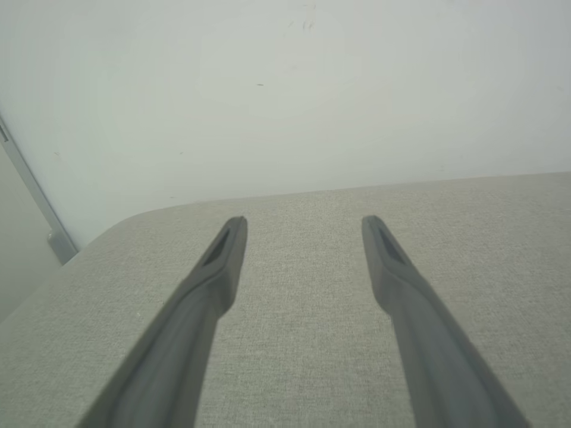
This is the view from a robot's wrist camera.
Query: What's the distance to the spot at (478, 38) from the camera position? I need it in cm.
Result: about 48.5 centimeters
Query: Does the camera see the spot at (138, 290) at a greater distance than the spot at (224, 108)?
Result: no
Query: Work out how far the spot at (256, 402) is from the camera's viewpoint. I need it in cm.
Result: about 20.3 centimeters
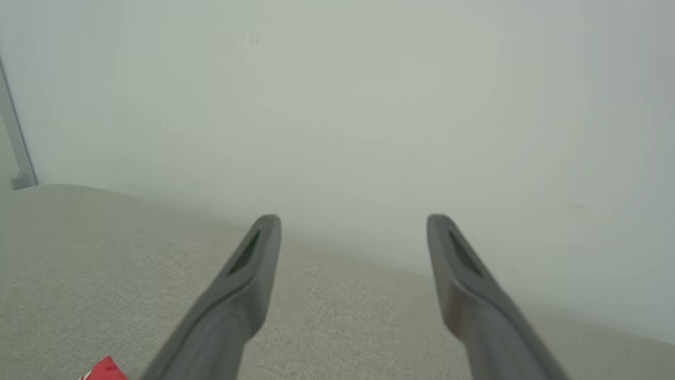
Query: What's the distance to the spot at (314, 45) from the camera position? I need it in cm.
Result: about 60.2 centimeters
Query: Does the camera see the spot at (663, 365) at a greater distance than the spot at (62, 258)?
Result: no
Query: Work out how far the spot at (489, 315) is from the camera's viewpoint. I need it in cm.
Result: about 7.4 centimeters
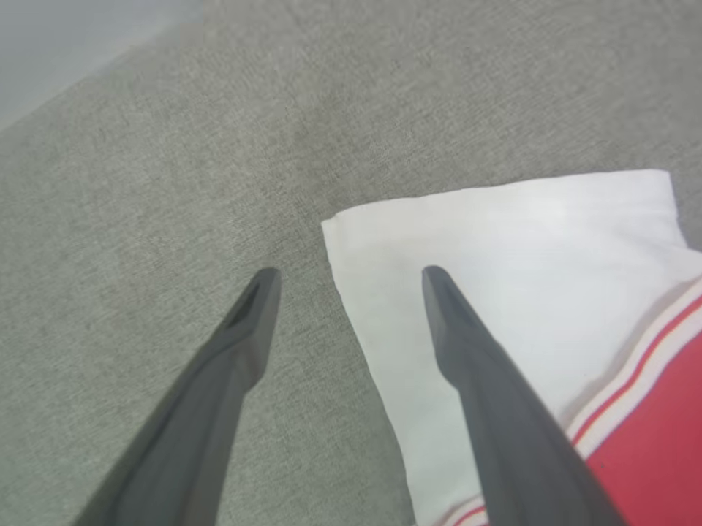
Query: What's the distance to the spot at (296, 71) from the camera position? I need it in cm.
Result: about 15.5 centimeters
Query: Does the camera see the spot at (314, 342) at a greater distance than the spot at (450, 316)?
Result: yes
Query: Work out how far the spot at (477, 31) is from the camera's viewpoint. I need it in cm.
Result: about 14.9 centimeters
